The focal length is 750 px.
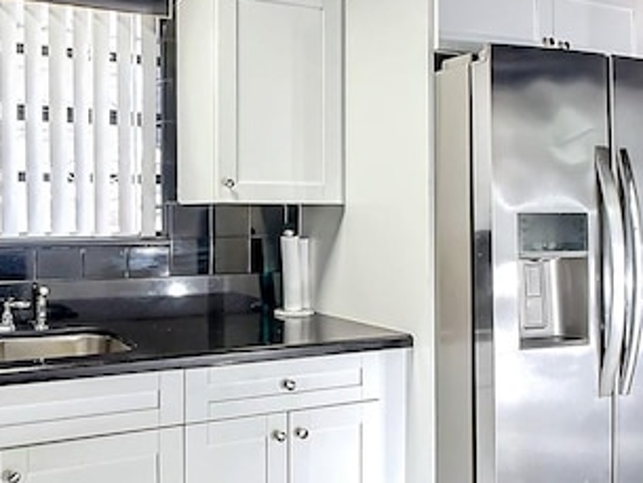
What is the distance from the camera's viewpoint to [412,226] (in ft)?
7.56

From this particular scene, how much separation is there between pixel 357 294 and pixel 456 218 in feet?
1.70

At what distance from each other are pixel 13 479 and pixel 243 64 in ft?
4.63

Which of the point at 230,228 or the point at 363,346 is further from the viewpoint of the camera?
the point at 230,228

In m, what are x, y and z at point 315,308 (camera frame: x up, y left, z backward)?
(-0.24, 0.03, -2.77)

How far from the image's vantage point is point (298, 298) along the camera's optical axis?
8.79ft

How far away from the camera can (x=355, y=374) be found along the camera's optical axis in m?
2.28

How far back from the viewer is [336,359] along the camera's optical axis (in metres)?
2.23

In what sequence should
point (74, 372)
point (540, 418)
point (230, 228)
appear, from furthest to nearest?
point (230, 228) → point (540, 418) → point (74, 372)

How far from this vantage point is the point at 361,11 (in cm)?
249

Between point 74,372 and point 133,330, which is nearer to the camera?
point 74,372

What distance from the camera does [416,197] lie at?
228 centimetres

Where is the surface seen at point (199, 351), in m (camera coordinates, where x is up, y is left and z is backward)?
(-0.30, 0.34, -2.02)

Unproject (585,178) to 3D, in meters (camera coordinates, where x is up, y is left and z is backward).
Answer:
(0.18, -0.73, -2.24)

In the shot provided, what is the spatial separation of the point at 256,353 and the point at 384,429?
0.53 metres

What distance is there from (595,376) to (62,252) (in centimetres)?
167

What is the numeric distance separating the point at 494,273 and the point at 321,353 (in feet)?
1.72

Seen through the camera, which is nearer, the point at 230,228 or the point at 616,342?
the point at 616,342

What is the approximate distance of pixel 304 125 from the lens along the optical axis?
251cm

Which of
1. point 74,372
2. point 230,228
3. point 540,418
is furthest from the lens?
point 230,228

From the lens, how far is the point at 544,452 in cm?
221

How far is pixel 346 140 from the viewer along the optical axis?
8.46 feet

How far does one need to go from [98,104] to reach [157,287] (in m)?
0.68
